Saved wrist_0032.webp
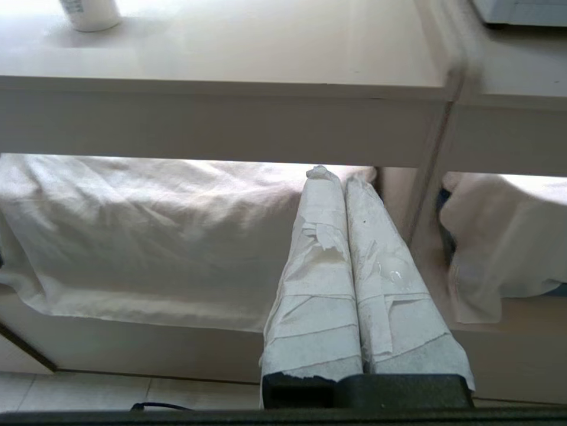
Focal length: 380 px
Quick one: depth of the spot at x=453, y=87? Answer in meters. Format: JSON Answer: {"result_m": 0.333}
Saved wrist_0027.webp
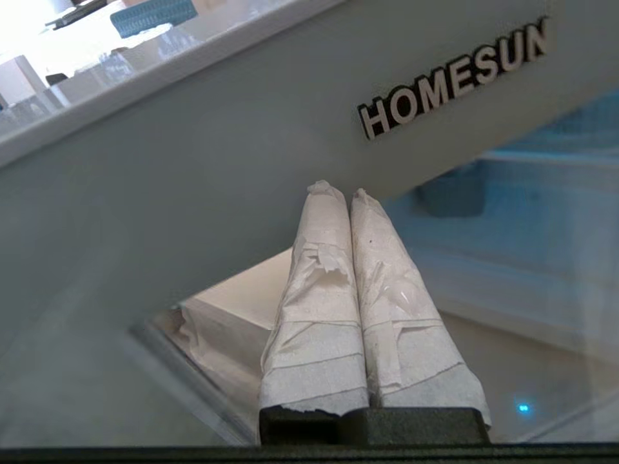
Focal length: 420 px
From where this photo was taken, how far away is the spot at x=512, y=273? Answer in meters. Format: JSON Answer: {"result_m": 0.506}
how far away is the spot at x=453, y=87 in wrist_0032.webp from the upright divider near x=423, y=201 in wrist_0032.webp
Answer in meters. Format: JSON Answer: {"result_m": 0.162}
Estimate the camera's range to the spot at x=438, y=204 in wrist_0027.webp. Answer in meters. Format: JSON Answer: {"result_m": 0.603}
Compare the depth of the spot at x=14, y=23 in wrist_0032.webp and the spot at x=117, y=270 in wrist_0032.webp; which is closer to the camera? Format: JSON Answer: {"result": "spot at x=14, y=23 in wrist_0032.webp"}
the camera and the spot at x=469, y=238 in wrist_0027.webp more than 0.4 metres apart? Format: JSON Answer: {"result": true}
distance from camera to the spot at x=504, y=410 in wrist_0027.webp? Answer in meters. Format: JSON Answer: {"result_m": 0.449}
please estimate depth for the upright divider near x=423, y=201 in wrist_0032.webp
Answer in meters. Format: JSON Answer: {"result_m": 0.460}
